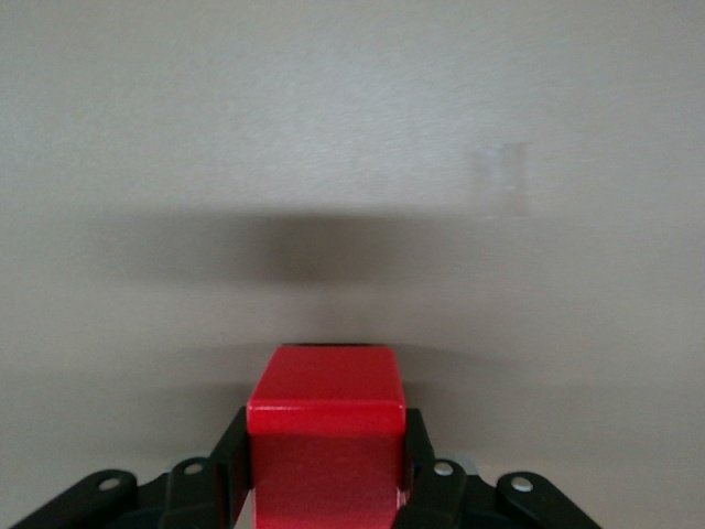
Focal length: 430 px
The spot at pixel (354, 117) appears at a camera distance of 163 millimetres.
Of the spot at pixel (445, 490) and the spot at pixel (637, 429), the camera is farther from the spot at pixel (637, 429).
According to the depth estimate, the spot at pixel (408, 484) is 129 millimetres from the camera.
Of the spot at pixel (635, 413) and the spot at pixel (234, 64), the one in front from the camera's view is the spot at pixel (234, 64).
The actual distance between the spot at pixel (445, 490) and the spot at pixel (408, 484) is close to 27 millimetres.
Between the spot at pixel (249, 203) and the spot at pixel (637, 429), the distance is 196 millimetres.
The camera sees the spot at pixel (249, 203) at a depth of 168 millimetres.
